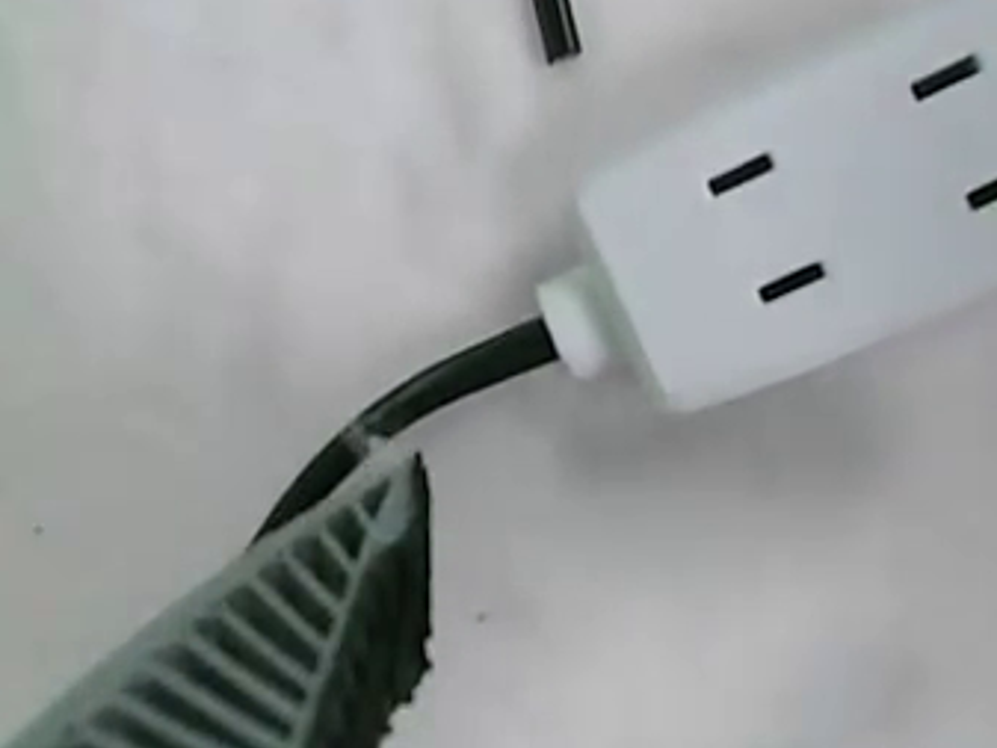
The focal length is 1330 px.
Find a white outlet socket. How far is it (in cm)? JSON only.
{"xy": [818, 235], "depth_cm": 12.9}
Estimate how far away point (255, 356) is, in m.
0.16
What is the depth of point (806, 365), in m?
0.13
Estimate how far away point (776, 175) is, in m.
0.13
